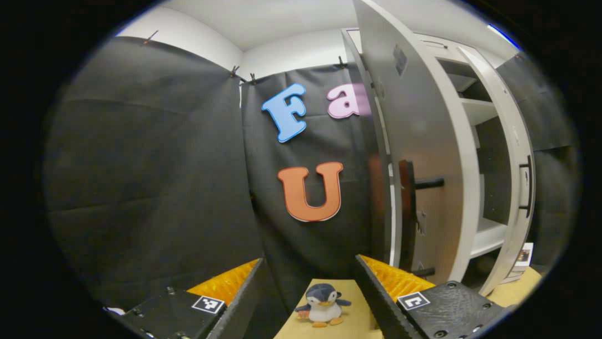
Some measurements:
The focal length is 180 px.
Of the two, the plush penguin at <322, 305> and the spot at <336, 206>, the farther is the spot at <336, 206>.
A straight line from the plush penguin at <322, 305> to the spot at <320, 172> would be 656 mm long.
The z-distance from the camera to the spot at <304, 236> is 857 mm.
In the real scene, the spot at <408, 280> and the spot at <301, 145> are separated by 841 mm, point to point.
